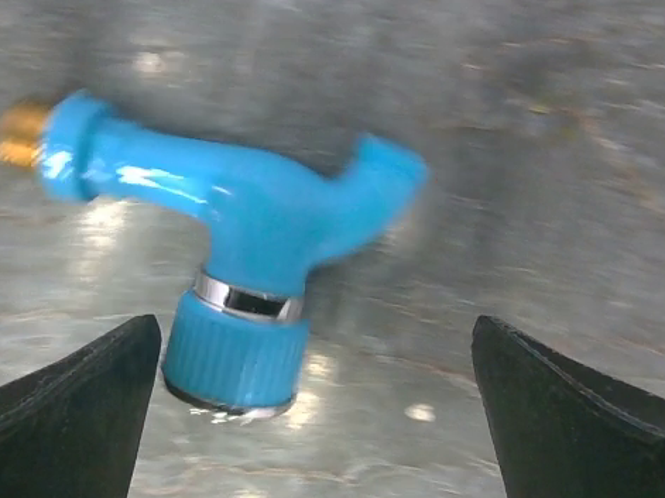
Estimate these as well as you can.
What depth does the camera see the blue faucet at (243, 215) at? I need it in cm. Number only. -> 13.9
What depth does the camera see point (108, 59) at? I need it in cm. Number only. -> 15.3
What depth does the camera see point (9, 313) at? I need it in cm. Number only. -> 17.1
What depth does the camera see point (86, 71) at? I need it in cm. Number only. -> 15.4
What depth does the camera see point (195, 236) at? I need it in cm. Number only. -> 16.6
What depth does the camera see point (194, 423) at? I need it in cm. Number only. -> 18.1
